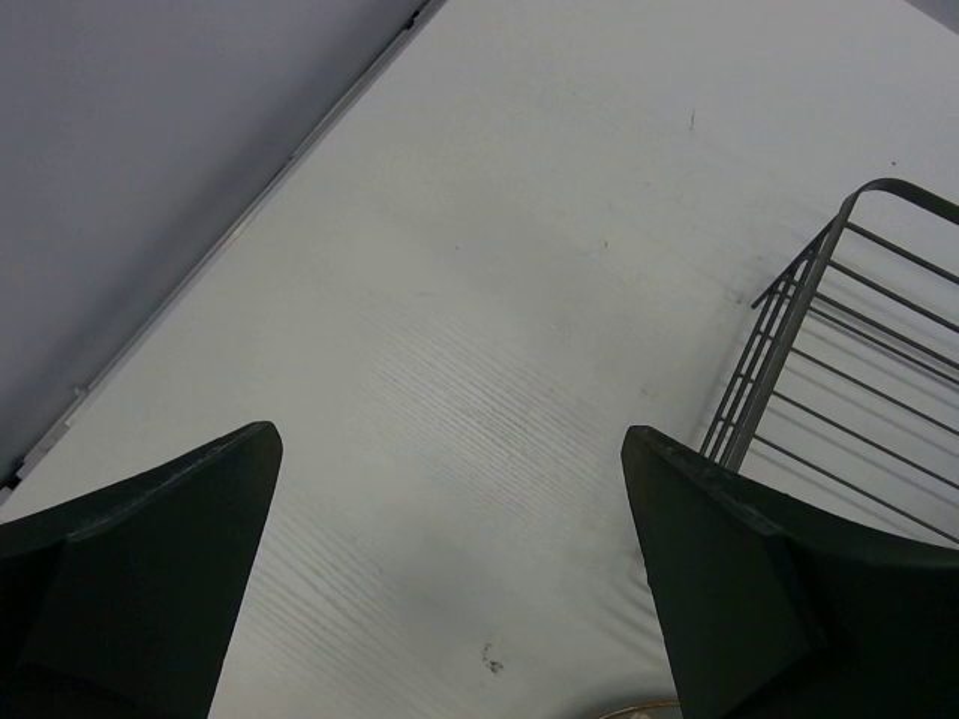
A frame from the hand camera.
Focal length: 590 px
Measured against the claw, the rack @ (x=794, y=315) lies right.
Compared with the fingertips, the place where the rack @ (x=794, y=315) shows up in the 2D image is higher.
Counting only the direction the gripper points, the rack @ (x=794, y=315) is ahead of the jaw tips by 11.2cm.
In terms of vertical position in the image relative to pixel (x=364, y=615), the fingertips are further up.
